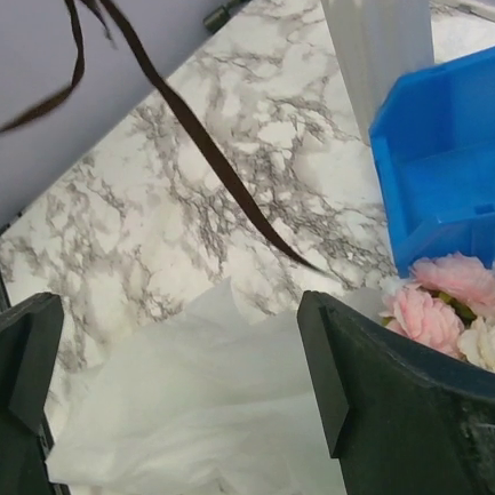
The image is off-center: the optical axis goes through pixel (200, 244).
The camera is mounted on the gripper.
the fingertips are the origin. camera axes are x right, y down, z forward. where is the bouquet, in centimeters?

[21.2, 3.3, 21.2]

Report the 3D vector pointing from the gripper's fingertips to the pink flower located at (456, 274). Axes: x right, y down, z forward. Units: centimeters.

[20.8, 0.5, 20.1]

